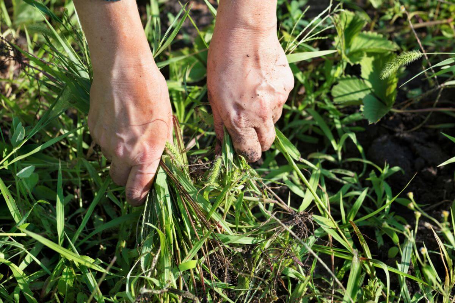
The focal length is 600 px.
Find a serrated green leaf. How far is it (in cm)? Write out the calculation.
Location: (375, 80)
Endpoints: (369, 56), (391, 105)
Apparent size = sqrt((391 - 369)^2 + (105 - 56)^2) = 54 px
True size ≈ 6.5 cm
Distance from the camera = focal length * true size / apparent size = 600 * 6.5 / 54 = 72.2 cm
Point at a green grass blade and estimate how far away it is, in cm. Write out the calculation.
Location: (62, 250)
Endpoints: (18, 227), (105, 272)
Apparent size = sqrt((105 - 18)^2 + (272 - 227)^2) = 98 px
True size ≈ 8.5 cm
Distance from the camera = focal length * true size / apparent size = 600 * 8.5 / 98 = 52.0 cm
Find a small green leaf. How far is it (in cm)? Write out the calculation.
Location: (307, 55)
Endpoints: (287, 58), (336, 50)
Apparent size = sqrt((336 - 287)^2 + (58 - 50)^2) = 50 px
True size ≈ 5.3 cm
Distance from the camera = focal length * true size / apparent size = 600 * 5.3 / 50 = 63.6 cm
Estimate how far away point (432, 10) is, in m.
0.844
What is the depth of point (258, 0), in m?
0.543
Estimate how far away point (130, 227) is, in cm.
62.1
